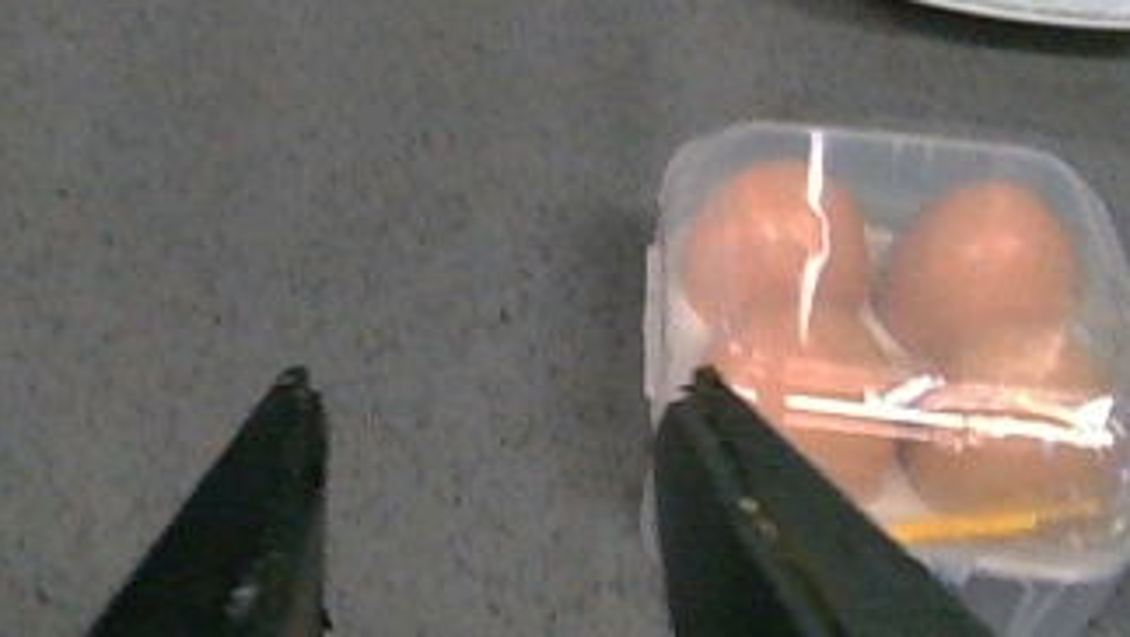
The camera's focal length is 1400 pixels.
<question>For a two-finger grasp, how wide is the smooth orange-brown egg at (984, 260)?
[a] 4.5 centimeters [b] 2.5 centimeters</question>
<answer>[a]</answer>
